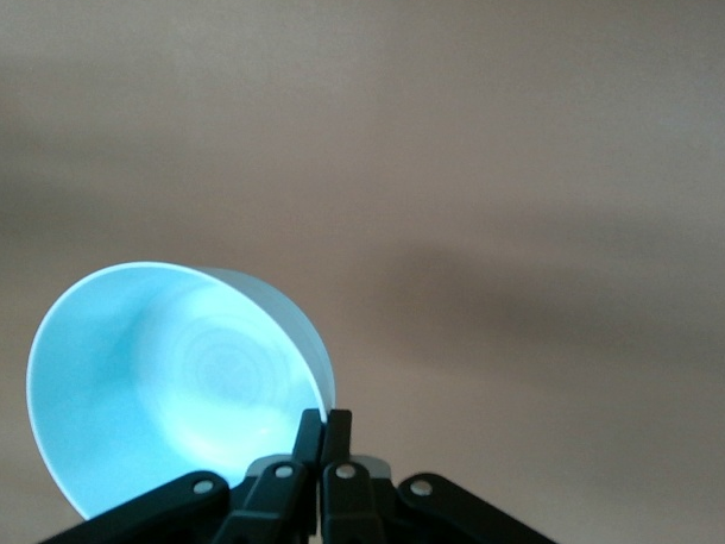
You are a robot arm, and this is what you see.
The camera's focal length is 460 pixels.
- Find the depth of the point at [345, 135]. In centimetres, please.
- Its depth is about 43.1cm.
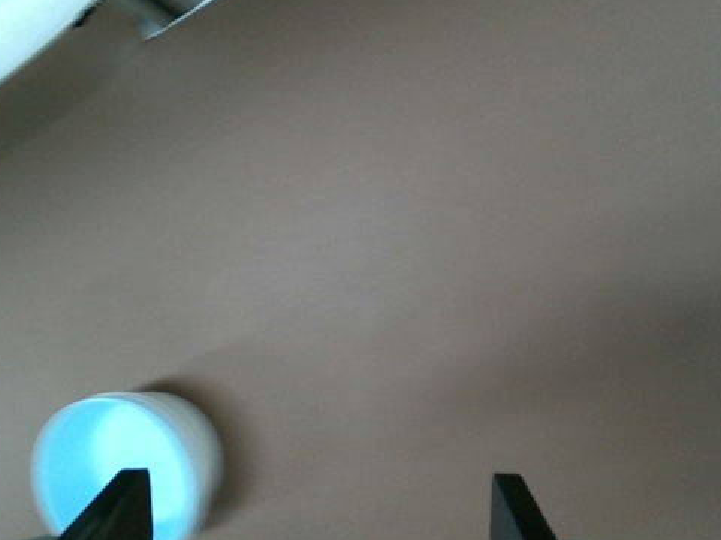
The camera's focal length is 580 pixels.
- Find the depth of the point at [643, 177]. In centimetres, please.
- Its depth is about 35.8cm.
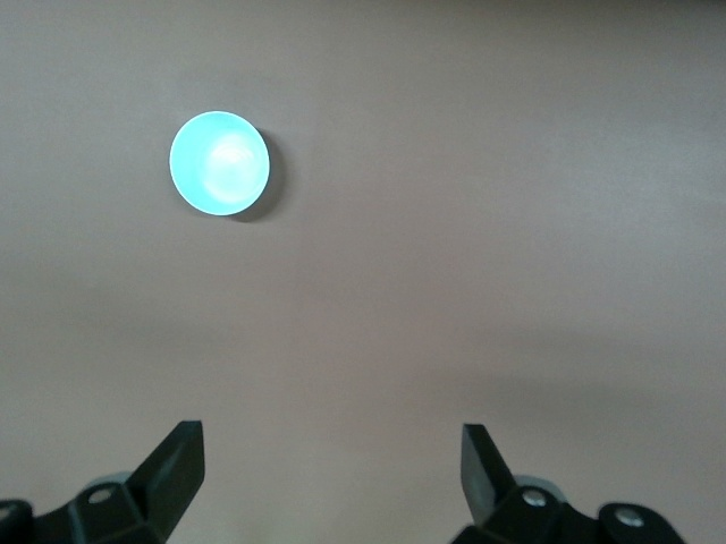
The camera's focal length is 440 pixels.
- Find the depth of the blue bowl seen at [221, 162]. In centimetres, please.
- Its depth is about 55.5cm.
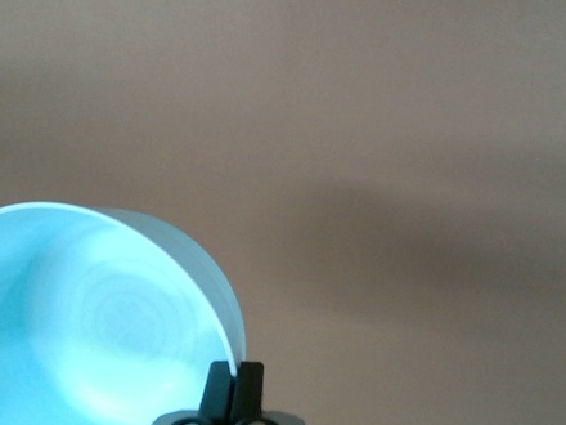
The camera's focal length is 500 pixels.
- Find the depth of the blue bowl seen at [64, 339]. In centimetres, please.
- Its depth is about 20.0cm.
